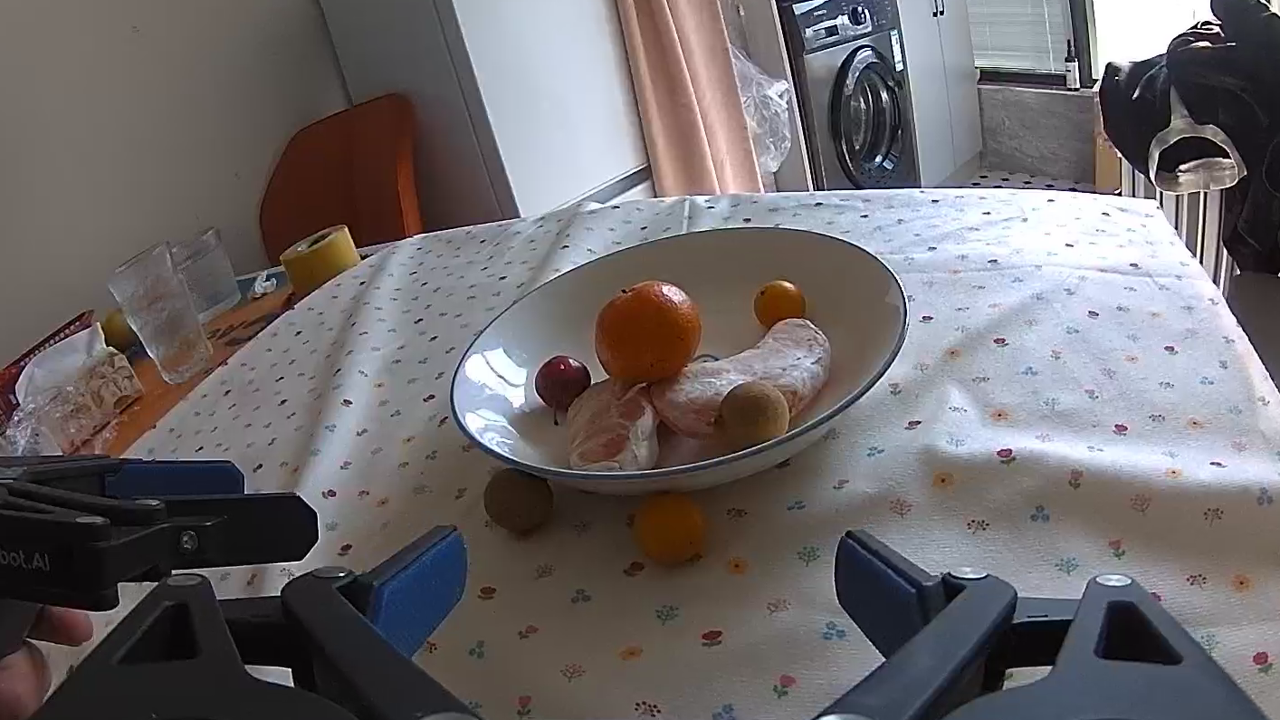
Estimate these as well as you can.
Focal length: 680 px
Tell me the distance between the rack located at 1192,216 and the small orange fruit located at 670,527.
roughly 114.8 centimetres

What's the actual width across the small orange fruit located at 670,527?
roughly 2.5 centimetres

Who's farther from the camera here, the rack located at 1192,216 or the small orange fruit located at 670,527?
the rack

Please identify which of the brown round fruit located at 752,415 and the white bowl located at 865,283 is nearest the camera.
the brown round fruit

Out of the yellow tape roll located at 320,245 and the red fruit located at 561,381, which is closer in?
the red fruit

